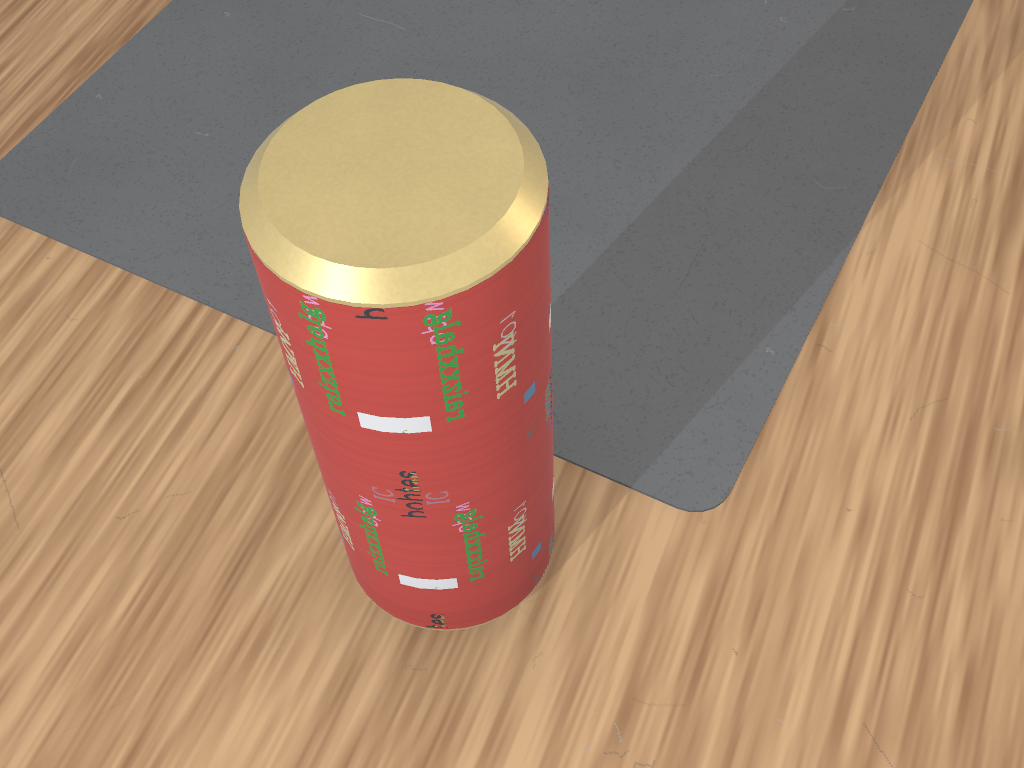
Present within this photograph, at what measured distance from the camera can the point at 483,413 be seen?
0.22 metres

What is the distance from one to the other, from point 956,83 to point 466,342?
0.898 ft

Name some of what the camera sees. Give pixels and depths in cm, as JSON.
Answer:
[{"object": "can", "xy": [417, 336], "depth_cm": 19.7}]

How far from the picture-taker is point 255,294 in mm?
361

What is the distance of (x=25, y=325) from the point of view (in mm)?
359

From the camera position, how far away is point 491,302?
0.20m

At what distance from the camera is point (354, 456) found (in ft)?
0.76

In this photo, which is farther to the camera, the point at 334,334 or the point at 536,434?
the point at 536,434

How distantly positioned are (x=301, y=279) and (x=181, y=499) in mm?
148

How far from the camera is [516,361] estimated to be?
0.22m

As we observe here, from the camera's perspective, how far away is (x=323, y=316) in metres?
0.20

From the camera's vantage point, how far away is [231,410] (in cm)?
33.8

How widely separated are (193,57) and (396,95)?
9.52 inches

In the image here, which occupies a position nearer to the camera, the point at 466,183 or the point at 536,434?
the point at 466,183

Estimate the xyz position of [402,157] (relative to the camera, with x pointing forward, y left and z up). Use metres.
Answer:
(0.203, 0.019, 0.038)

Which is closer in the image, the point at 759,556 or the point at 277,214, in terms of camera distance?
the point at 277,214

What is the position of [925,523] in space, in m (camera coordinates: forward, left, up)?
(0.309, -0.107, -0.036)

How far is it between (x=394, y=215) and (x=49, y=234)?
0.22 meters
